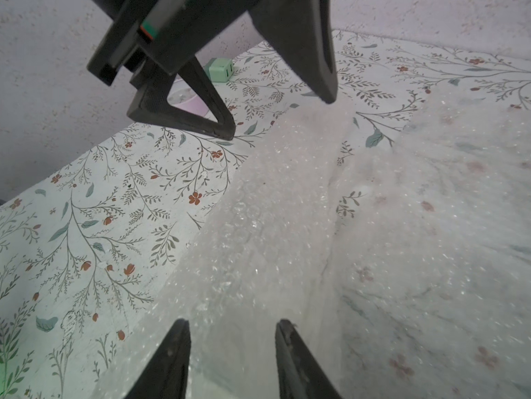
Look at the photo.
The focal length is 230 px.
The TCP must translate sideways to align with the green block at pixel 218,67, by 1.2 in left.
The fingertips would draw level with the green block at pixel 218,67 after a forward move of 16.9 in.
